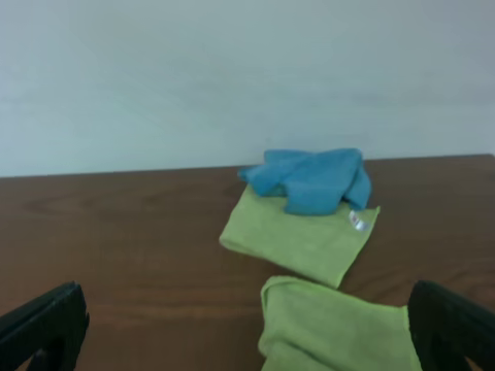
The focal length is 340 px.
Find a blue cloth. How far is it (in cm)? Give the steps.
Pixel: (320, 178)
Edges: (249, 183), (369, 181)
Size in pixels = sqrt((369 - 249)**2 + (183 - 181)**2) = 120 px
Physical size ~ 19.7 cm
Depth = focal length * physical size / size in pixels = 340 * 19.7 / 120 = 55.8 cm
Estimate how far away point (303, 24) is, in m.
0.561
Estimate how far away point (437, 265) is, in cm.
42.7
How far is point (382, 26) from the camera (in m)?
0.567
